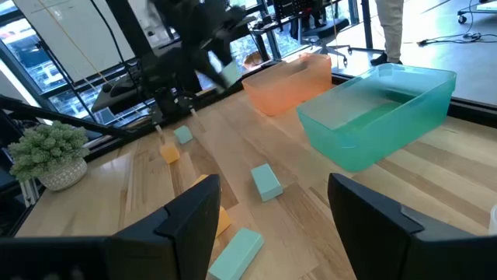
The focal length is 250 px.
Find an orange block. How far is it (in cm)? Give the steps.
Location: (169, 152)
Endpoints: (165, 144), (174, 161)
Size in the image = sqrt((174 - 165)**2 + (161 - 144)**2) = 19 px
Physical size ~ 4.0 cm
Distance from the camera = focal length * physical size / size in the image = 250 * 4.0 / 19 = 52.6 cm
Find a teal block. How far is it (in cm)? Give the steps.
Location: (228, 267)
Endpoints: (225, 247), (249, 265)
Size in the image = sqrt((249 - 225)**2 + (265 - 247)**2) = 30 px
Physical size ~ 3.2 cm
Distance from the camera = focal length * physical size / size in the image = 250 * 3.2 / 30 = 26.7 cm
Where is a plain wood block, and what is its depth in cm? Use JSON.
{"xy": [182, 132], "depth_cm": 57.7}
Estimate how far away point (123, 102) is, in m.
1.01
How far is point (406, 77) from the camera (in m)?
0.40
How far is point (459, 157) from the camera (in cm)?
29.7
